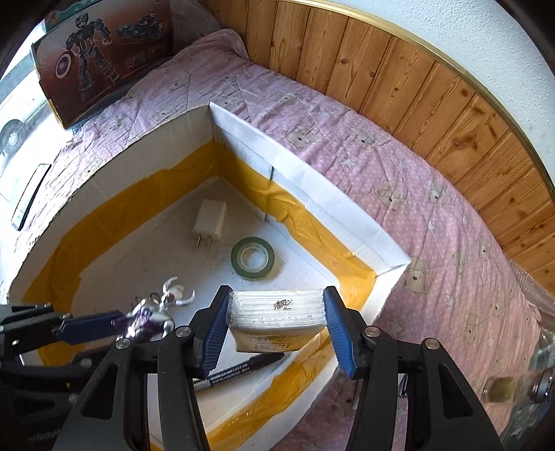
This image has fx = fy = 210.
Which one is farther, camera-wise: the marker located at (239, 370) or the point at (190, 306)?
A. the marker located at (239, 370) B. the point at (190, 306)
B

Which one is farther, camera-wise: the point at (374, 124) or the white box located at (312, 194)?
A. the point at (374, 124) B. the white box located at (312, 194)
A

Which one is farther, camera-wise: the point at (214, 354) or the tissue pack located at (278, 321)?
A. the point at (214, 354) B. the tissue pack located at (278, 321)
B

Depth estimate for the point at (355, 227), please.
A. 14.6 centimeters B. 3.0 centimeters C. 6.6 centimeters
A

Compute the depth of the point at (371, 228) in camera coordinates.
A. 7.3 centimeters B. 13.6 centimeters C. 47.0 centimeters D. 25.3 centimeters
B

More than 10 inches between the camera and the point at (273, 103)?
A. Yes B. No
A

